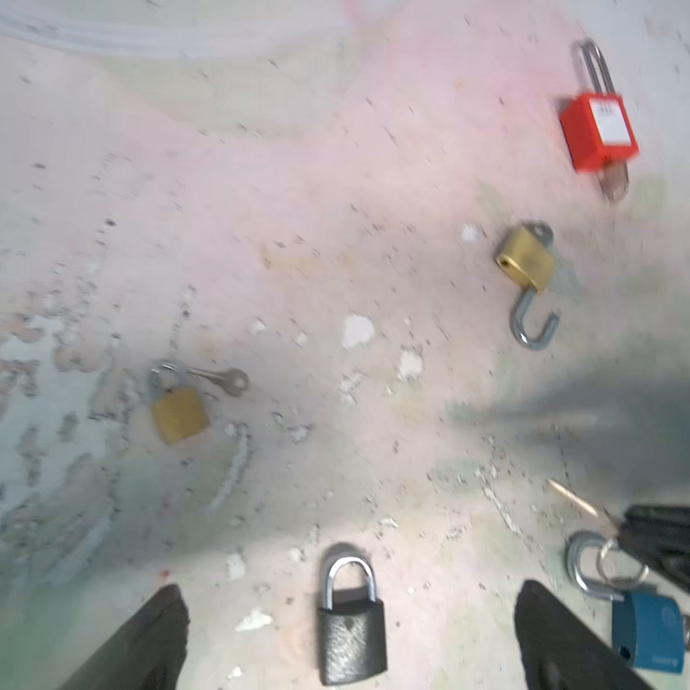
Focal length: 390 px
How far does the hand have to reach forward to get level with the small brass padlock at (x=179, y=415)? [cm] -> 9.2
Estimate how far the silver key at (x=233, y=379) sits to the left or right of the gripper tips. [cm] Use signs: + is left. -> 5.5
What's the depth to the black padlock at (x=352, y=624)? [cm] -> 18.0
left/right + up/down from the gripper axis to the red padlock at (x=601, y=140)
[cm] Positive means left and up. -> [-18.0, 10.5]
Report the horizontal and vertical correction that brings the gripper in line with the black padlock at (x=352, y=624). [cm] Use signs: + is left and up. -> [-0.4, -8.9]
